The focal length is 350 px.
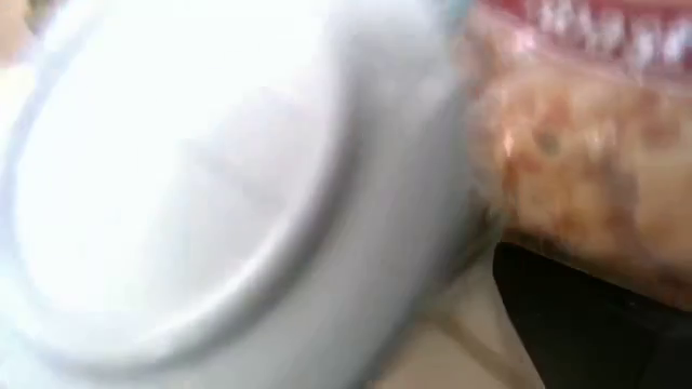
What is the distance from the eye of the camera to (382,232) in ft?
0.414

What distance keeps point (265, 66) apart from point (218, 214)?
0.063 metres

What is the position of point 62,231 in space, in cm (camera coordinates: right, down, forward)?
(-12.3, 1.5, 15.1)

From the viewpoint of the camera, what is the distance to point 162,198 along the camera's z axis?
0.144 metres

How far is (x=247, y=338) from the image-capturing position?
0.125 m

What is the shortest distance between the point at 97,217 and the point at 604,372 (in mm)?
178

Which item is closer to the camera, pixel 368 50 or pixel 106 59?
pixel 368 50

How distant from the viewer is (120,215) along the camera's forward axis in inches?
5.79

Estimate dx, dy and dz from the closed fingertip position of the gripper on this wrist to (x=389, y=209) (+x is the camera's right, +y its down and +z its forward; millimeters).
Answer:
(5, -14, 18)

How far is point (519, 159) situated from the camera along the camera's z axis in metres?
0.101

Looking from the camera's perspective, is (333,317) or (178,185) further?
(178,185)

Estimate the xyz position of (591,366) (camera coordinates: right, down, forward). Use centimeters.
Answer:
(5.0, 3.5, 7.1)

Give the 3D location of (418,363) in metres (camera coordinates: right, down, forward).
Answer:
(0.023, 0.053, 0.110)

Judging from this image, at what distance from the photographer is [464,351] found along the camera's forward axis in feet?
0.353

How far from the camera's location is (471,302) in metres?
0.110

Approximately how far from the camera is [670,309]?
0.066m

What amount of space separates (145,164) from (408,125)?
110 millimetres

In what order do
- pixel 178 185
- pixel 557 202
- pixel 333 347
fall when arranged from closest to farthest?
pixel 557 202, pixel 333 347, pixel 178 185

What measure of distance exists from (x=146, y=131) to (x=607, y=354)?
171mm

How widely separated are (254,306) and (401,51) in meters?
0.111

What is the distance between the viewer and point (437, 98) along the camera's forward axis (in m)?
0.128

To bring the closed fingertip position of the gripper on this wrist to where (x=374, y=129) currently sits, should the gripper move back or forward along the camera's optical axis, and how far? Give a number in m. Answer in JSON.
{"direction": "forward", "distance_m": 0.024}

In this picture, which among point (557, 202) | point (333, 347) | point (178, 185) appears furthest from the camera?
point (178, 185)

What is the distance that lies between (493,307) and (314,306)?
0.195 ft

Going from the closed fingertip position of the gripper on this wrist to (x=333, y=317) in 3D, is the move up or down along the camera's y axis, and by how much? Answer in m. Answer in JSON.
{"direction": "down", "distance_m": 0.023}

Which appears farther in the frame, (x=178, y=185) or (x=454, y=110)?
(x=178, y=185)

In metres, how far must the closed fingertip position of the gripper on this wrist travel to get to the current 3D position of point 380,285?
0.018
